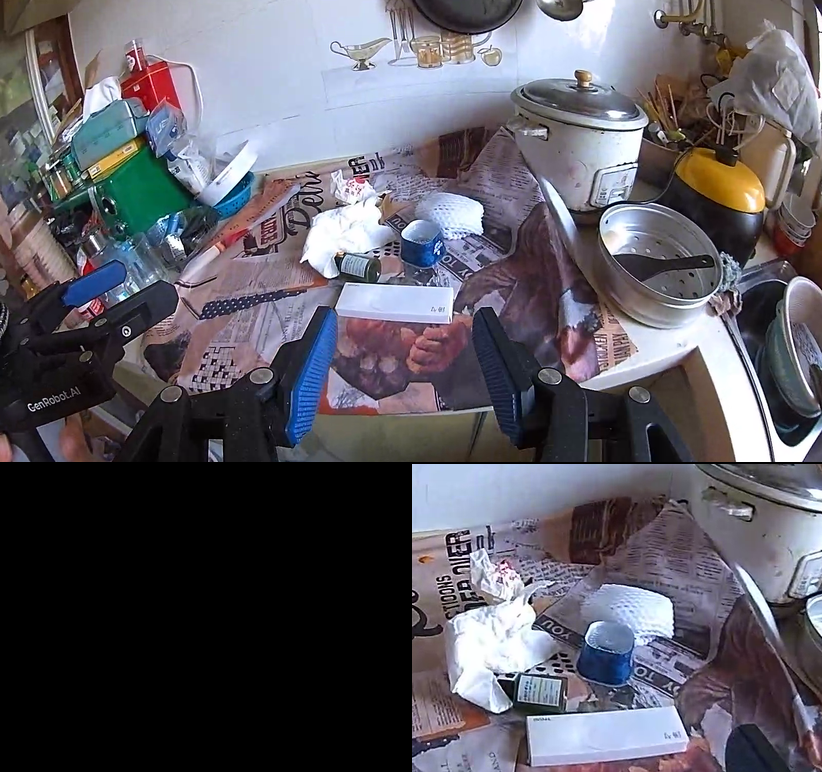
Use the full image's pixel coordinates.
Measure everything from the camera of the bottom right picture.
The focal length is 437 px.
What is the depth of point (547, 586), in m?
0.652
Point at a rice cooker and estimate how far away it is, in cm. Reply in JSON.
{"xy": [770, 525], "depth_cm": 52.1}
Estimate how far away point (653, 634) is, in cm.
53.3
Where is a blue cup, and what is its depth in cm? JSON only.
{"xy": [607, 652], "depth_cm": 47.6}
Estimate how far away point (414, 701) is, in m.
0.442
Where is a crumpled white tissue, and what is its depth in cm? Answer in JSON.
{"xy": [494, 645], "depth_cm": 46.0}
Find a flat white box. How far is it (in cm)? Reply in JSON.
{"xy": [607, 737], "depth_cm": 40.9}
